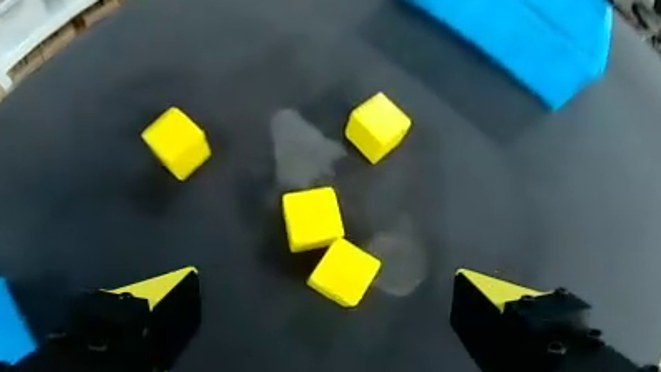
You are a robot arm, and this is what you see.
[request] Edge to edge, how wide is the cubes near (313, 218)?
a: 3.3 centimetres b: 1.8 centimetres
[reply] a
[request] I want to know how far the cubes near (313, 218) is from the camera.
a: 11.1 centimetres b: 19.9 centimetres c: 35.6 centimetres
[reply] b
